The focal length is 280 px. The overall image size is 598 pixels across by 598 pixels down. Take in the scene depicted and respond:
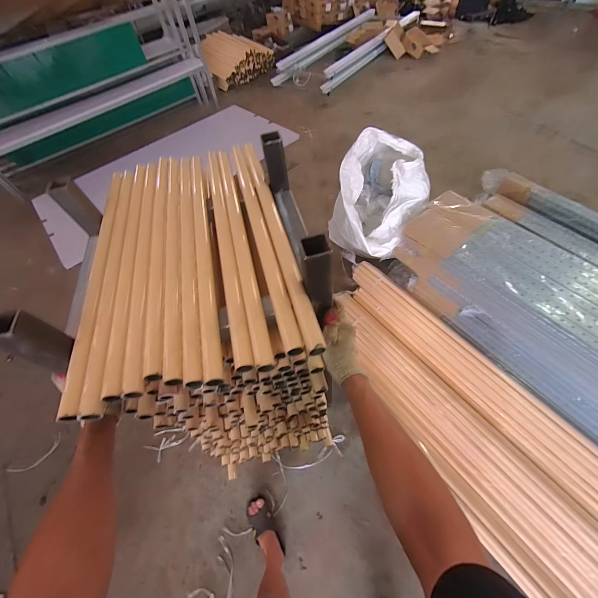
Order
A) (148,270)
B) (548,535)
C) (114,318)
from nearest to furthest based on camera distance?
(114,318) → (148,270) → (548,535)

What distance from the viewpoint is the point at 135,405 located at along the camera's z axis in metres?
0.505

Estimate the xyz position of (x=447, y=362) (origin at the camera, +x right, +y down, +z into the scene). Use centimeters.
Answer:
(73.3, 31.4, 137.1)

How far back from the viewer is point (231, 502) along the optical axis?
120.1 cm

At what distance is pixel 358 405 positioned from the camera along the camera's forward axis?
434 millimetres

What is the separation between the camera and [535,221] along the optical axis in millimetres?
1734

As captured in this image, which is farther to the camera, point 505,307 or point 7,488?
point 7,488

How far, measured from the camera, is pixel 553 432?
1.107m

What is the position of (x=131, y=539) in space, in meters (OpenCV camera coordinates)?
(-0.665, 0.955, 1.108)

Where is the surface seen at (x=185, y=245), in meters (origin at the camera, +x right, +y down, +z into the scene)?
(-0.215, -0.102, 0.530)

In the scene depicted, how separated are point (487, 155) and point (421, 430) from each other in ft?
6.482

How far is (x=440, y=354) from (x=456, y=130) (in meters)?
1.905

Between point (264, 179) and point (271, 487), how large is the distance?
124.4cm

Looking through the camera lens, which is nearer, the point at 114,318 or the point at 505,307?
the point at 114,318

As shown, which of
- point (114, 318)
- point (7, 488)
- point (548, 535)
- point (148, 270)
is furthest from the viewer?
point (7, 488)

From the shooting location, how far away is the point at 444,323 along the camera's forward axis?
137.8cm

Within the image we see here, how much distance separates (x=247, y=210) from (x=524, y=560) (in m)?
1.549

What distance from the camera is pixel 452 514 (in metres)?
0.290

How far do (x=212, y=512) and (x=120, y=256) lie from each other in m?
1.188

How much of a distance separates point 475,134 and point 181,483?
115.73 inches

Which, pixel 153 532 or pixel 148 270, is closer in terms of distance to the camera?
pixel 148 270

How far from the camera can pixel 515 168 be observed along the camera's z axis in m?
1.886

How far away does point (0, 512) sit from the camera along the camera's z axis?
4.024ft
